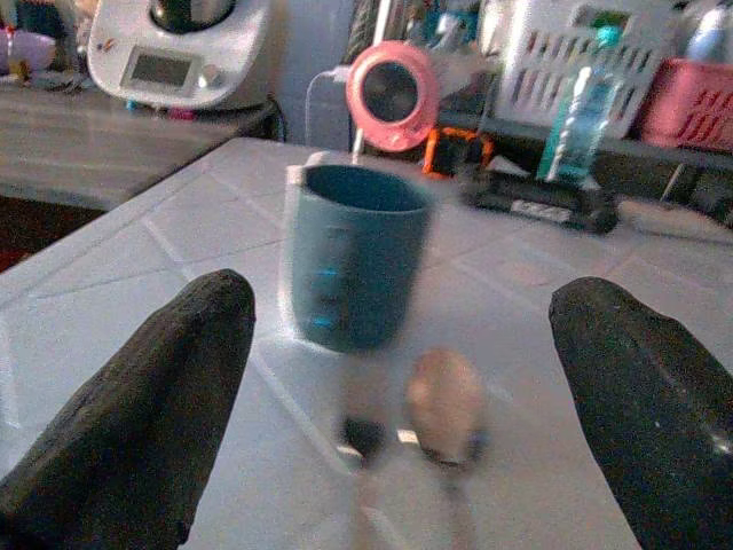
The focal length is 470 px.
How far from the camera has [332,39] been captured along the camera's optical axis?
0.91 meters

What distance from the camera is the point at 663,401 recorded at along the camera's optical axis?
6.6cm

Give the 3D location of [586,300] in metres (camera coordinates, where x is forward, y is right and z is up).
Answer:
(0.089, 0.043, -0.006)

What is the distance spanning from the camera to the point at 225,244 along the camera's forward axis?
363 mm

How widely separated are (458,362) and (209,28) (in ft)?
2.50

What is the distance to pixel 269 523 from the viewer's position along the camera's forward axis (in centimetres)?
16.5

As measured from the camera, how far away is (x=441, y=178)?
2.085 feet

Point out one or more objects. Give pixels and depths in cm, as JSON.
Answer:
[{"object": "cup", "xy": [354, 256], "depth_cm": 22.0}]

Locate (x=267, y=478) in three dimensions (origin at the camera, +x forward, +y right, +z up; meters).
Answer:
(0.180, -0.038, -0.081)

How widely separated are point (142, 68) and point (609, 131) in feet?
2.41

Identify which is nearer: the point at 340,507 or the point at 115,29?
the point at 340,507

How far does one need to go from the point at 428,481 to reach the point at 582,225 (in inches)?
16.14

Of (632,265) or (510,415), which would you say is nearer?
(510,415)

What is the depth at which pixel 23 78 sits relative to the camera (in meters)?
0.82

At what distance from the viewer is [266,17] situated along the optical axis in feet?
2.55

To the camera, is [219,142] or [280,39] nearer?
[219,142]

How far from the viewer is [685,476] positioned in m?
0.06

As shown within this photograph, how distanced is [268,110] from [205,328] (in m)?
0.90
